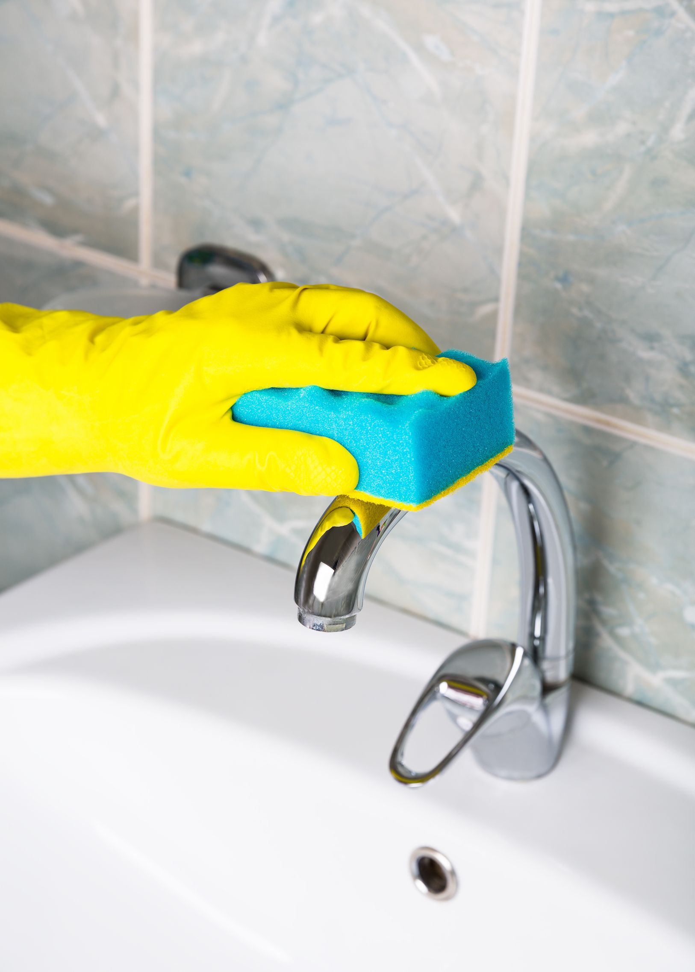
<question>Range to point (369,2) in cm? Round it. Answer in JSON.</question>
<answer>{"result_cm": 62}</answer>
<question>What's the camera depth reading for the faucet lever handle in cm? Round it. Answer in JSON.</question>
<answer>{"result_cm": 60}</answer>
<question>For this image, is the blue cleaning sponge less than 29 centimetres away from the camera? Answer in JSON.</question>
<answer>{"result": false}</answer>
